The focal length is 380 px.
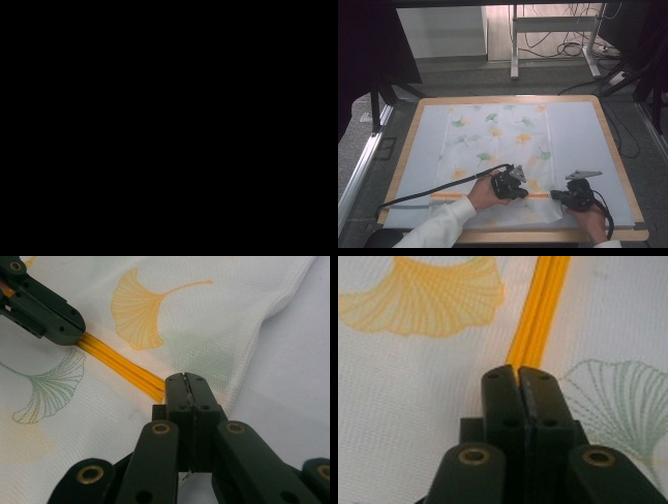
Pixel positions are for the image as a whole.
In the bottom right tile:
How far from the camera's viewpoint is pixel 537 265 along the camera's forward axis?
5.10 inches

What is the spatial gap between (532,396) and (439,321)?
0.04 m

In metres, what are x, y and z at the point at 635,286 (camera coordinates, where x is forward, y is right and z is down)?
(0.132, 0.045, -0.031)

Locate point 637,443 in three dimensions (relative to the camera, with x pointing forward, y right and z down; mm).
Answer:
(112, 40, 19)

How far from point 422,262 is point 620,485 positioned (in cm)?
9.3

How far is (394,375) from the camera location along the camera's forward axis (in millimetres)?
109

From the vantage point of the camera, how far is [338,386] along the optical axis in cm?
10.6

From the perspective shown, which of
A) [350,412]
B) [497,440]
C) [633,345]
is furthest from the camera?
[633,345]

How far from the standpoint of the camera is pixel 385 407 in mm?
106

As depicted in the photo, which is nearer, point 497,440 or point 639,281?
point 497,440

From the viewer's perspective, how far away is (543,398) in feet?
0.29

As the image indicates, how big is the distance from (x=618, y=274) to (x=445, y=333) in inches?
2.49

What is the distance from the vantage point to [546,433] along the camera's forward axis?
7.7cm

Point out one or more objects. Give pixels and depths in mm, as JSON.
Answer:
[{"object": "strip", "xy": [543, 297], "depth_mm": 126}]

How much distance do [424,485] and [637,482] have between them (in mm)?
58

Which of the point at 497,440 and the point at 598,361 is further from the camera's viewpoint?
the point at 598,361

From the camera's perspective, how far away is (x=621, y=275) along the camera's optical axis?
0.437 ft

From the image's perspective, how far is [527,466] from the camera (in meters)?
0.08
